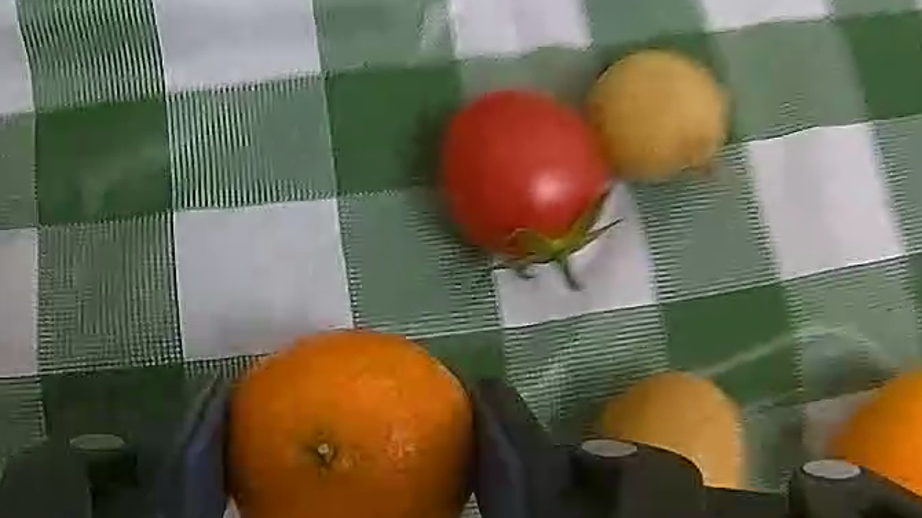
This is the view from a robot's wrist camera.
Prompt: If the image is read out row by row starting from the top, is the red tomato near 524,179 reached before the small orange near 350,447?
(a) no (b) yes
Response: (b)

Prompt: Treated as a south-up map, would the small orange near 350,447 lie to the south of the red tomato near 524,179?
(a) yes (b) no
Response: (b)

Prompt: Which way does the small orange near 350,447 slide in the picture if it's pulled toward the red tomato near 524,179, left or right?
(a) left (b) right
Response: (b)

